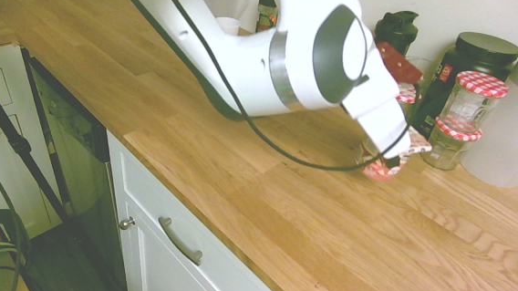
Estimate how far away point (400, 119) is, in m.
0.420
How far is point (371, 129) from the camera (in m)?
0.428
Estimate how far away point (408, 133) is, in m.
0.429
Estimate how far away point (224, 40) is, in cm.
41.0
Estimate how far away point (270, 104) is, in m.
0.385
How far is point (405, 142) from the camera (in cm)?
43.6
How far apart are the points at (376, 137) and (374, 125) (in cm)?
1.6
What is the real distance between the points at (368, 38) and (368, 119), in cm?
9.6
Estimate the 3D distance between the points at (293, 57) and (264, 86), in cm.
4.4
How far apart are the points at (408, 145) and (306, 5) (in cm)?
21.7
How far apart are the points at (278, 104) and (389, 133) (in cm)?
15.1
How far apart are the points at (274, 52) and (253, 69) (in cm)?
3.1
